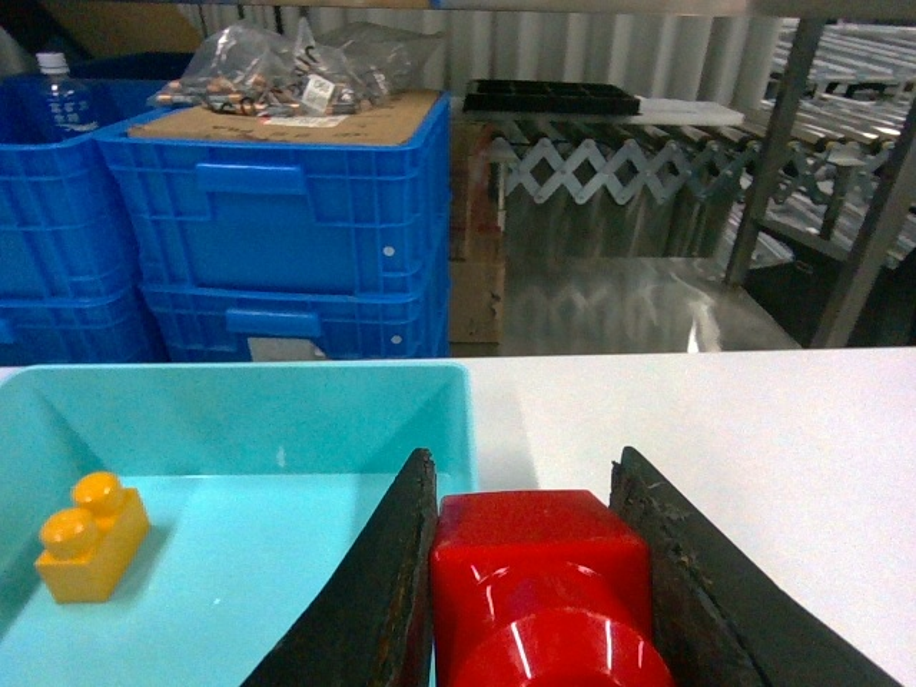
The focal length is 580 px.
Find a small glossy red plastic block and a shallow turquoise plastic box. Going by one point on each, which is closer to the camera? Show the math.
Small glossy red plastic block: pixel (541, 593), depth: about 7.2 cm
Shallow turquoise plastic box: pixel (262, 465), depth: about 44.7 cm
Compare the depths: 7.2 < 44.7
Closer to the camera: small glossy red plastic block
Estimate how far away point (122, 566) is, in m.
0.372
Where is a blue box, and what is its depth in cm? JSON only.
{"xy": [275, 218], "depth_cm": 59.0}
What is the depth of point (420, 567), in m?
0.082
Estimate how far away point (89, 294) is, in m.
0.608
